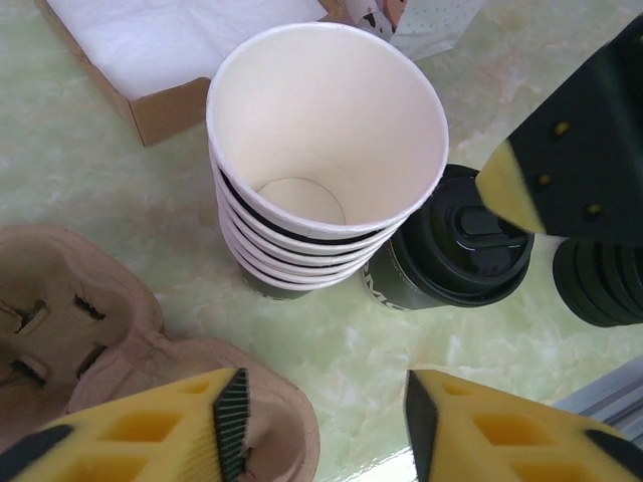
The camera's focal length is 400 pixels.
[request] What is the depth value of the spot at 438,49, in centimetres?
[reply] 41.9 centimetres
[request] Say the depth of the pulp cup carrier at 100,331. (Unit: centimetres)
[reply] 24.2 centimetres
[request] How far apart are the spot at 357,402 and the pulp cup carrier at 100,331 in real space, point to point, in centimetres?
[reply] 18.4 centimetres
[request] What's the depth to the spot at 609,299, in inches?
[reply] 12.6 inches
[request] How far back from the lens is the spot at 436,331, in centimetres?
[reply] 32.8 centimetres
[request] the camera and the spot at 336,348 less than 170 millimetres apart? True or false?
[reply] false
